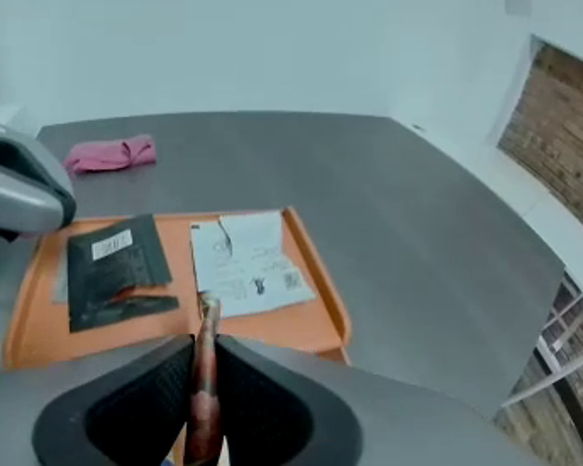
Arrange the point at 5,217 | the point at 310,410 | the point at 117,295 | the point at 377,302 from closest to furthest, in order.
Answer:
the point at 310,410, the point at 5,217, the point at 117,295, the point at 377,302

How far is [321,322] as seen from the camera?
0.20 m

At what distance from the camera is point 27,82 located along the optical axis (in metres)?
0.32

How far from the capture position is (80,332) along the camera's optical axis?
134 millimetres

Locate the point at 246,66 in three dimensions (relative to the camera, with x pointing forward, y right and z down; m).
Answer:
(0.569, -0.092, -0.420)

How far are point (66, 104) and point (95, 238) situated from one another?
520 mm

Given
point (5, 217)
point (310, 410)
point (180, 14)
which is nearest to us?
point (310, 410)

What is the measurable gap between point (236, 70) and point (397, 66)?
59.1cm

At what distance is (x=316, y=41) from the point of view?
608 mm

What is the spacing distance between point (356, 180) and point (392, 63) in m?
0.57

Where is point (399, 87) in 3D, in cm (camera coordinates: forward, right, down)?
(88.0, 42.1, -51.7)

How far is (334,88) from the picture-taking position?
2.454 ft

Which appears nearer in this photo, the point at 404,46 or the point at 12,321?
the point at 12,321

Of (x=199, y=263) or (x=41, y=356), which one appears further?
(x=199, y=263)

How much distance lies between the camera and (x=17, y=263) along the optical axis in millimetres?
197

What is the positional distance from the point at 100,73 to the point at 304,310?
2.086ft

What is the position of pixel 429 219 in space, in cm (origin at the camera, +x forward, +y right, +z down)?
(49.3, 26.5, -2.3)

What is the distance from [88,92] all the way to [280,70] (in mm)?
497

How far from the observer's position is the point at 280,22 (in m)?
0.53

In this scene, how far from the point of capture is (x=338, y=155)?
0.59m

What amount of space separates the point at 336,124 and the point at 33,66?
2.673 ft

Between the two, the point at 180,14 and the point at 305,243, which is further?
the point at 180,14

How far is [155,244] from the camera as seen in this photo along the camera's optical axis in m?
0.19
